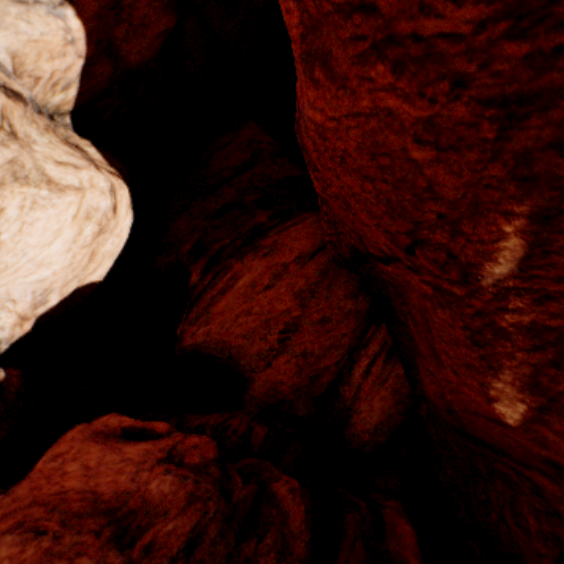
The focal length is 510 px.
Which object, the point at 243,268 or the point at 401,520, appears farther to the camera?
the point at 243,268

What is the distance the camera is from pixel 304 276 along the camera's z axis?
1244 centimetres

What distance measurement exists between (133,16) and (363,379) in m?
9.09

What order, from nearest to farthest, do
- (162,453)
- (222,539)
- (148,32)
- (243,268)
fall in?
(222,539), (162,453), (148,32), (243,268)

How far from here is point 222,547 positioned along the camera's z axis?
22.2ft

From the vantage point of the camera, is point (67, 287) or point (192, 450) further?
point (67, 287)

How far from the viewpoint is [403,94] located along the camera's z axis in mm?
5626

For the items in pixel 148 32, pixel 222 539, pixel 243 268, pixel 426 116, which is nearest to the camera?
pixel 426 116

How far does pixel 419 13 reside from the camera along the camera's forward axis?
5053 millimetres

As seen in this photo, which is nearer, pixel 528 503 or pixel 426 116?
pixel 426 116

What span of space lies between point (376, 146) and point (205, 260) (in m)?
8.33

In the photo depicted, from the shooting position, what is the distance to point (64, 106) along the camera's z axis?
1077cm

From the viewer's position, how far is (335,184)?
7552 mm

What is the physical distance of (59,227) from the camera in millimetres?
8998

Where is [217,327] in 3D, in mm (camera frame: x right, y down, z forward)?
(-1552, 1131, 12910)

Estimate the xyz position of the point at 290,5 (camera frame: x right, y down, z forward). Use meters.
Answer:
(0.16, -4.03, 7.42)

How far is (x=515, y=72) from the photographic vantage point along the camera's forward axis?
449cm

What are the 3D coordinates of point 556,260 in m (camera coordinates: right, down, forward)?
(2.87, -0.22, 5.05)

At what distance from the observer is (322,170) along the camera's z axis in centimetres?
767

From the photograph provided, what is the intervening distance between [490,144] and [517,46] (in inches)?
36.1

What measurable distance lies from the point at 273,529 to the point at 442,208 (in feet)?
17.2

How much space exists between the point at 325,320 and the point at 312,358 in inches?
38.1

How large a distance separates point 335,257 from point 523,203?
21.1ft
